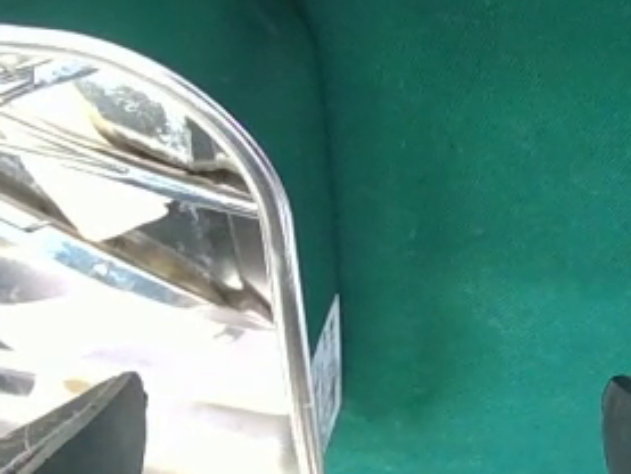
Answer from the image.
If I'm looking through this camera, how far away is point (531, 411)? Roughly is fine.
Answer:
9 in.
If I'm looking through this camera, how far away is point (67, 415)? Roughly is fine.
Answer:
5 in.
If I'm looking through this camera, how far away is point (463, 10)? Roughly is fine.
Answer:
6 in.
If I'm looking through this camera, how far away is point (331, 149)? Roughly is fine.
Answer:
7 in.
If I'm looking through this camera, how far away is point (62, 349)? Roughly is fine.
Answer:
10 in.
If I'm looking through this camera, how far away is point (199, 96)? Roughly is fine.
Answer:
5 in.
